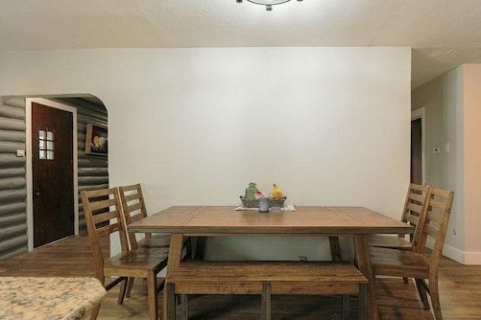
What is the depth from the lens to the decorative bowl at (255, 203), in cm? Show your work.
Edge pixels: (241, 202), (284, 202)
Real size across the view ~ 36.2 cm
Apparent size = 284 - 241 = 43 px
Focal length ~ 290 px
Distance from the camera = focal length * real size / apparent size = 290 * 36.2 / 43 = 244.1 cm
